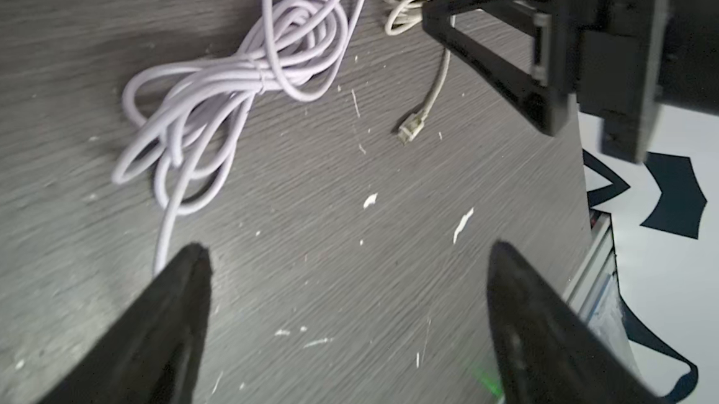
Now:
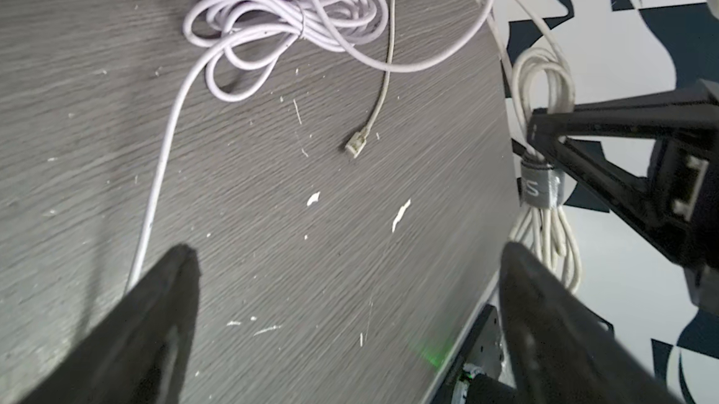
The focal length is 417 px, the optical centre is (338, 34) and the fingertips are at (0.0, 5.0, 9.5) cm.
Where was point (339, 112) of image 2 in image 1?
[400, 106]
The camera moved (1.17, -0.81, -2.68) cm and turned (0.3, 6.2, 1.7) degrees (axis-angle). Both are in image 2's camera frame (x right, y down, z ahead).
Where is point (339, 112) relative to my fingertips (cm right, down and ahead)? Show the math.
In image 1: (400, 106)
Lens distortion: small
Without the rotation = (400, 106) rotated by (-0.3, -6.2, -1.7) degrees = (357, 106)
Disparity in x = 357 - 339 = 18 px
Pixels from centre = 357 - 338 = 19 px
Depth = (focal length · move right - pixels from centre · move ahead) / disparity = (417 · 1.17 - 19 · (-2.68)) / 18 = (487.89 - (-50.92)) / 18 = 538.81 / 18 = 29.9 cm
Right of the camera ≈ 0.0 cm
Down from the camera ≈ 5.3 cm
Offset = (right, down, depth) - fingertips = (0.0, 5.3, 29.9) - (0.0, 5.0, 9.5) = (0.0, 0.3, 20.4) cm
Would closing now pinch that exact spot? no
